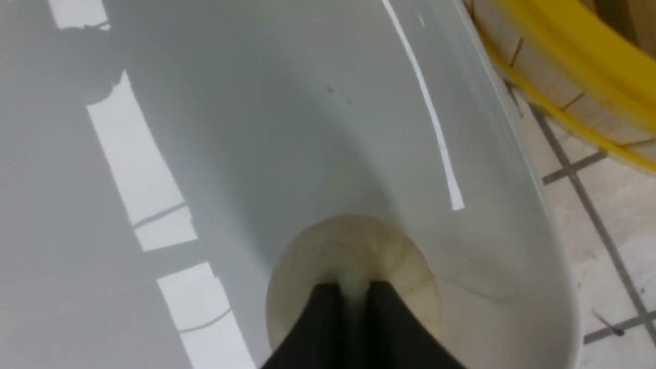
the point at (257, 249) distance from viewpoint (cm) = 18
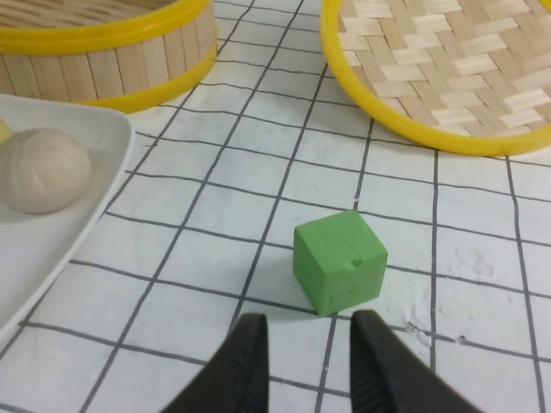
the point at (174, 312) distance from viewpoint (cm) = 26
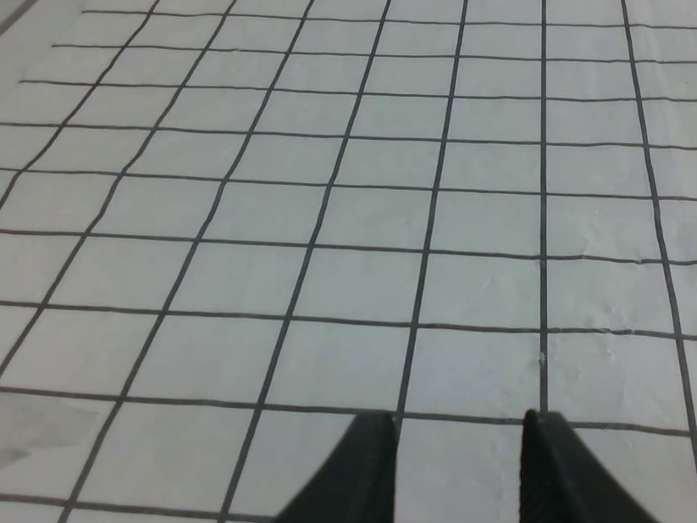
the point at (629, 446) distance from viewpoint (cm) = 24
